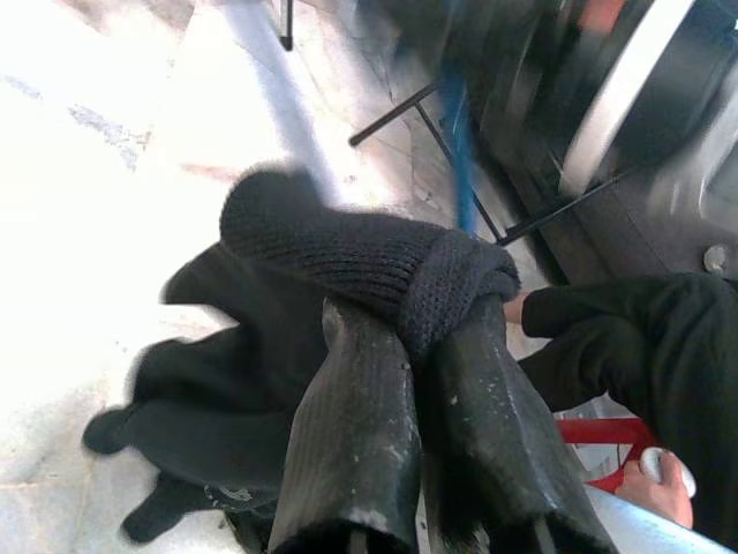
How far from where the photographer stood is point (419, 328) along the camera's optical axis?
70 millimetres

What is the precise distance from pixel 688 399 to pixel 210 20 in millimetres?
1232

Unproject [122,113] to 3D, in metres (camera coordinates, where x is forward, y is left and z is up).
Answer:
(0.839, 0.453, 0.303)

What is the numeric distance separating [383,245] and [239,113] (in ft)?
3.370

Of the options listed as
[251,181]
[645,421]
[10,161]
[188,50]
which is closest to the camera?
[251,181]

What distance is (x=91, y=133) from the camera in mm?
791

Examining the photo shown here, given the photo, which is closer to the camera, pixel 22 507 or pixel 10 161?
pixel 22 507

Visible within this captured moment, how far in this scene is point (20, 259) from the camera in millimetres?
662

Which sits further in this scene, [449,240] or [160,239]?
[160,239]

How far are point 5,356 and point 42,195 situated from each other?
0.253 meters

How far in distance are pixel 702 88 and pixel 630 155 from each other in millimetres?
23

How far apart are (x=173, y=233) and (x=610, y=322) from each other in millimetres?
807

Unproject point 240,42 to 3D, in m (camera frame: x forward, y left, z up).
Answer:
(1.082, 0.304, 0.560)

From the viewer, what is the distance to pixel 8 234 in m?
0.665

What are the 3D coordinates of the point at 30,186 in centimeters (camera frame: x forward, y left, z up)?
(70.5, 52.4, 14.3)

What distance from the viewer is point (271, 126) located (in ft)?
3.420

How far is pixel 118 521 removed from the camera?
615 mm

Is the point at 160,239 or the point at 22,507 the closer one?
the point at 22,507

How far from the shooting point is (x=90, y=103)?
80.9 centimetres

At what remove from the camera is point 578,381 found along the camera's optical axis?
85.2cm

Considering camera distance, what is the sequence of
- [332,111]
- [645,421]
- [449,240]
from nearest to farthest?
[449,240] → [645,421] → [332,111]

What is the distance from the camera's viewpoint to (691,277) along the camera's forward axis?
31.98 inches
